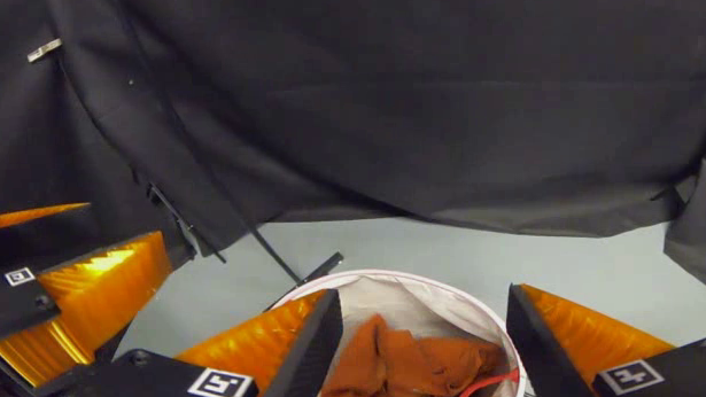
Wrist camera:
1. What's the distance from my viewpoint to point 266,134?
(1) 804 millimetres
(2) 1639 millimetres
1
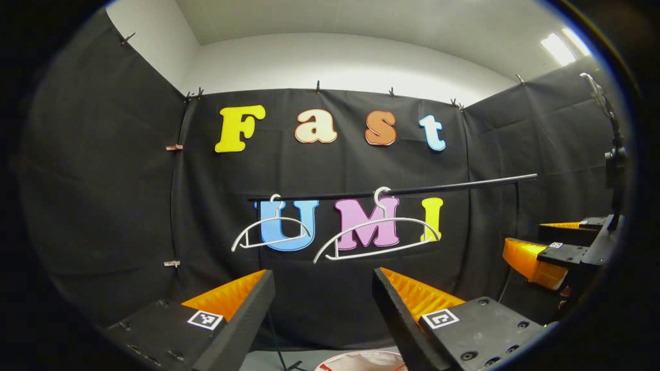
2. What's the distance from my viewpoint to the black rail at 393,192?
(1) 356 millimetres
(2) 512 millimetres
2
